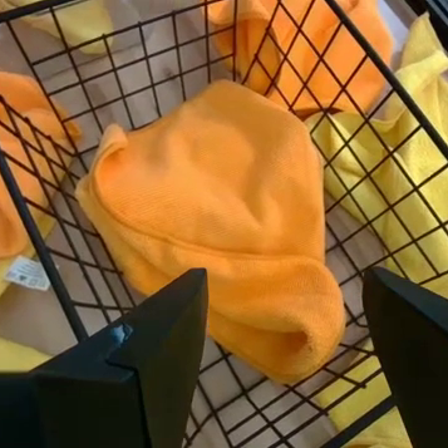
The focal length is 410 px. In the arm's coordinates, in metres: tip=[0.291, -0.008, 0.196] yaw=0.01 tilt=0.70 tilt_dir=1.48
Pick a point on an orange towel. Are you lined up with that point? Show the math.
Orange towel: at (200, 192)
Where the gripper would land if lowered vertically: (249, 334)
Offset right in the picture ≈ -0.037 m
Offset up in the picture ≈ 0.094 m
Picture right, in the arm's axes = (cos(yaw), sin(yaw)) = (cos(0.01), sin(0.01)) = (1.000, 0.010)
Picture up, in the arm's axes = (-sin(yaw), cos(yaw)) = (-0.010, 1.000)
Move = offset right × picture right + offset up × picture up = -0.037 × (1.000, 0.010) + 0.094 × (-0.010, 1.000) = (-0.038, 0.094) m
New position = tip + move = (0.291, -0.008) + (-0.038, 0.094) = (0.253, 0.086) m
Length of the move = √((-0.038)² + 0.094²) = 0.101 m
Lined up (within 0.02 m)? 0.101 ≥ 0.02, so no
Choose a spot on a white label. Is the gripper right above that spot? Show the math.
White label: at (26, 274)
Where the gripper would land if lowered vertically: (249, 334)
Offset right in the picture ≈ -0.155 m
Offset up in the picture ≈ 0.039 m
Picture right, in the arm's axes = (cos(yaw), sin(yaw)) = (cos(0.01), sin(0.01)) = (1.000, 0.010)
Picture up, in the arm's axes = (-sin(yaw), cos(yaw)) = (-0.010, 1.000)
Move = offset right × picture right + offset up × picture up = -0.155 × (1.000, 0.010) + 0.039 × (-0.010, 1.000) = (-0.155, 0.037) m
New position = tip + move = (0.291, -0.008) + (-0.155, 0.037) = (0.136, 0.029) m
Length of the move = √((-0.155)² + 0.037²) = 0.159 m
Lined up (within 0.02 m)? 0.159 ≥ 0.02, so no
